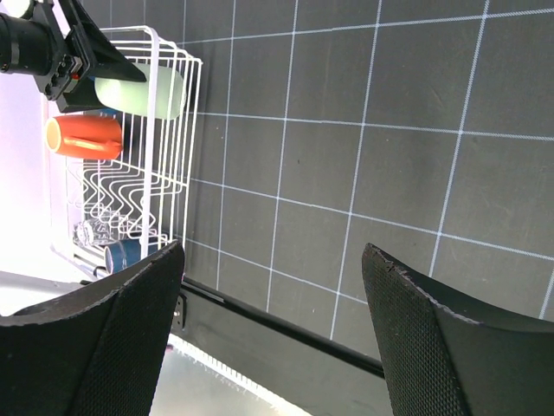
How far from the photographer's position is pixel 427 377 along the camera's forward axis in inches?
3.36

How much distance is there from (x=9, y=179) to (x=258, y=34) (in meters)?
0.617

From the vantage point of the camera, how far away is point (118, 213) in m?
0.696

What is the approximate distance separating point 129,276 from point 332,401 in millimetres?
464

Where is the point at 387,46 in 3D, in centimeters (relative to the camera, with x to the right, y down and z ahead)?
(12.1, -17.9, 37.3)

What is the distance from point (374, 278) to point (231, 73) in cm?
44.3

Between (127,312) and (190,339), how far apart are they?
0.590 metres

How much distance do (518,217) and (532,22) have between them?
0.178 m

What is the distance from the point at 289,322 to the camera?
501 mm

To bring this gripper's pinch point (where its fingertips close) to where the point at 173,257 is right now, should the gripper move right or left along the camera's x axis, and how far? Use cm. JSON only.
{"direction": "left", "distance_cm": 3.9}

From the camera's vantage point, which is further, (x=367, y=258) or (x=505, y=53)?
(x=505, y=53)

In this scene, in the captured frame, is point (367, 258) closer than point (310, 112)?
Yes

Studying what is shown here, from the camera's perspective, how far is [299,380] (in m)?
0.500

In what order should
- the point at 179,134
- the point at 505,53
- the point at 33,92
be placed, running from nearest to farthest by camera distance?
the point at 505,53 < the point at 179,134 < the point at 33,92

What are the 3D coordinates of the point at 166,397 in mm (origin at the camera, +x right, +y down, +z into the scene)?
(-232, 394, 698)

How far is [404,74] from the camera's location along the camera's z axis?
1.206 ft

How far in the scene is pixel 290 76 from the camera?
17.51 inches

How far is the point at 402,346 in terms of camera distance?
0.333 feet

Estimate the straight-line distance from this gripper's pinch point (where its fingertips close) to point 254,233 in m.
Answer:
0.368

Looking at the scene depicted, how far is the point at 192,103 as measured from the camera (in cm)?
54.9

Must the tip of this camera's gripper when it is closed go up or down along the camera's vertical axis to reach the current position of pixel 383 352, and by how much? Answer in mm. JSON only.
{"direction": "down", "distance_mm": 33}

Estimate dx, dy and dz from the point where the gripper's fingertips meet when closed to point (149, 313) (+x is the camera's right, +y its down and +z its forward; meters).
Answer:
(-0.039, 0.016, -0.041)

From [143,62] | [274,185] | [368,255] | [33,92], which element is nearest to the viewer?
[368,255]

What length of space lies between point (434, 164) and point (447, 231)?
0.243 feet

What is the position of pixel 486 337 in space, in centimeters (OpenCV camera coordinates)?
(3.8, 2.4, 6.1)

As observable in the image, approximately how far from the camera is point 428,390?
85 millimetres

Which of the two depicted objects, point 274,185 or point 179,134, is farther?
point 179,134
